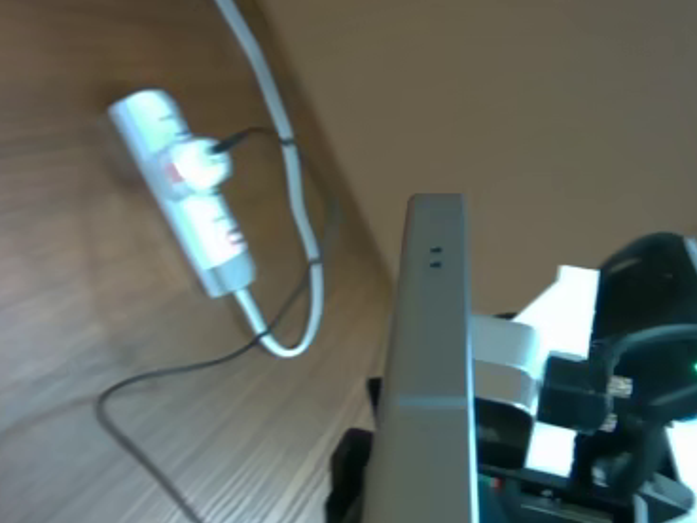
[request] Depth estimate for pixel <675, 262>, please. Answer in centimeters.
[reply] Around 21.7 centimeters
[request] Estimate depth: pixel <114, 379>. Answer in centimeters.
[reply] Around 49.8 centimeters
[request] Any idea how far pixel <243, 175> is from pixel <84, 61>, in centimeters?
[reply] Around 20.7 centimeters
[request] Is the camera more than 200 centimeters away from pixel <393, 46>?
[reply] No
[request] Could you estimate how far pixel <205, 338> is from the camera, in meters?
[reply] Around 0.598 meters
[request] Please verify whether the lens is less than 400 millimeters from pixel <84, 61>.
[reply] No
